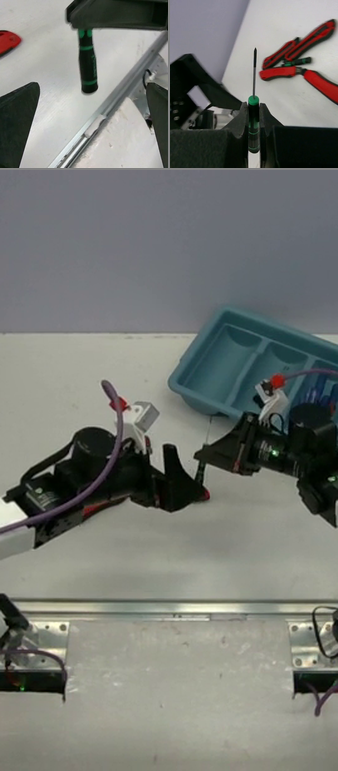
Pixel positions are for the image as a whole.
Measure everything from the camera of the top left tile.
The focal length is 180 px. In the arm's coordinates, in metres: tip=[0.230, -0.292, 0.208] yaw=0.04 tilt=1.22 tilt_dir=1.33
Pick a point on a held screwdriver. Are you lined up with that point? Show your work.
Held screwdriver: pixel (87, 61)
Spot straight below the gripper: (84, 87)
Error right in the picture ≈ -0.002 m
Error up in the picture ≈ 0.021 m
Picture right, in the arm's axes = (cos(yaw), sin(yaw)) = (cos(0.04), sin(0.04)) = (0.999, 0.040)
Picture up, in the arm's axes = (-sin(yaw), cos(yaw)) = (-0.040, 0.999)
Move = error right · picture right + error up · picture up = -0.002 · (0.999, 0.040) + 0.021 · (-0.040, 0.999) = (-0.003, 0.021) m
Target = tip + move = (0.230, -0.292) + (-0.003, 0.021) = (0.227, -0.271) m
Distance to move = √((-0.003)² + 0.021²) = 0.021 m
Lined up (within 0.02 m)? 0.021 ≥ 0.02, so no
